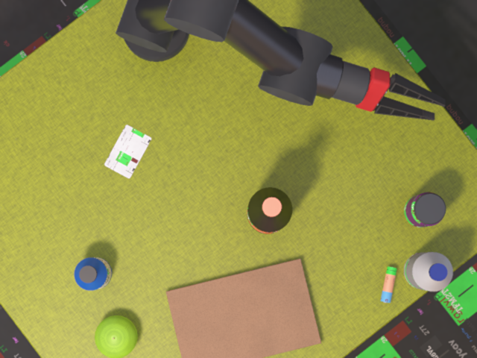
(1) Please tell me the depth of the surface at column 36, row 25 as seen from the camera. In meters, please.
Solution: approximately 2.85 meters
(2) Say the depth of the battery at column 388, row 284. In meters, please.
Solution: approximately 2.12 meters
(3) How far into the scene is the box at column 245, row 314, counting from the camera? In meters, please.
Solution: approximately 2.11 meters
(4) How far away does the bottle at column 428, row 271 sit from the point where this was shot? In meters, please.
Solution: approximately 1.97 meters
(5) What's the distance to the surface at column 57, row 130 from the camera position? In meters, please.
Solution: approximately 2.16 meters
(6) Estimate the camera's range to the surface at column 1, row 255. In meters, please.
Solution: approximately 2.14 meters
(7) 3.9 meters — is the surface at column 243, row 268 closer than that to the camera? Yes or no?
Solution: yes
(8) Are the camera and the surface at column 349, row 350 separated by more than 5 meters? Yes or no?
Solution: no
